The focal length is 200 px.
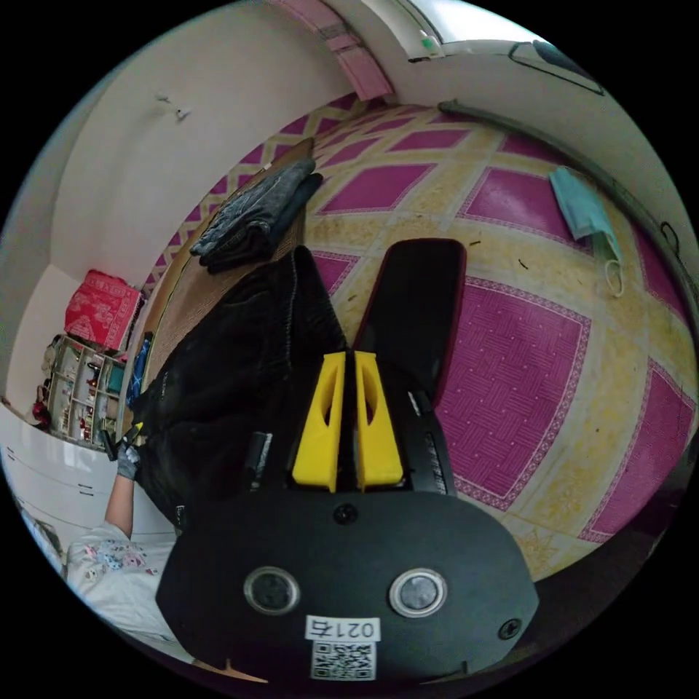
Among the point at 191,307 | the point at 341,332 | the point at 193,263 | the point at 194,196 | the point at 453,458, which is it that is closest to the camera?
the point at 453,458

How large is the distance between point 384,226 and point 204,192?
2.374 m

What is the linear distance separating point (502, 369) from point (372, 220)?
0.316 metres

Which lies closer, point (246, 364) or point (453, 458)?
point (453, 458)

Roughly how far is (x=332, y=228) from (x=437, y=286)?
0.886 ft

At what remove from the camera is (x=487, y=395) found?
0.548 feet

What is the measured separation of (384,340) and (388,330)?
12 millimetres

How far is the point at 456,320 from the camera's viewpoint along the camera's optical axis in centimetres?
19.5

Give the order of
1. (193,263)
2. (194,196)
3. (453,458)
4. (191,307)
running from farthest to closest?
(194,196) > (193,263) > (191,307) > (453,458)

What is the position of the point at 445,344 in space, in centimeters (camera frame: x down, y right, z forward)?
(-0.9, 9.9, 19.2)

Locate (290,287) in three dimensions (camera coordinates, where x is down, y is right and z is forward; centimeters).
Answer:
(-10.7, -9.1, 31.4)

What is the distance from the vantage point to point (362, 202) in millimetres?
360

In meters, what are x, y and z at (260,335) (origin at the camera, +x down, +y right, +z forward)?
(-0.030, -0.142, 0.320)

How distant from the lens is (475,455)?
15.4cm

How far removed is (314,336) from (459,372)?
0.176 metres

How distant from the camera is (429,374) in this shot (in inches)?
7.50

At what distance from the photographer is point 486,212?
22.2cm

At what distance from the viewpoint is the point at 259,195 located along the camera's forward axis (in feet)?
1.517

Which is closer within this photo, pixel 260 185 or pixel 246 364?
pixel 246 364

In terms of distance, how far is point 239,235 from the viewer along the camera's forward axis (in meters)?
0.387

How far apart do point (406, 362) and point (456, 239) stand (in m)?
0.190

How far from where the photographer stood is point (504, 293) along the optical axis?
0.184 metres

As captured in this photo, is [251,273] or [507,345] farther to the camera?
[251,273]
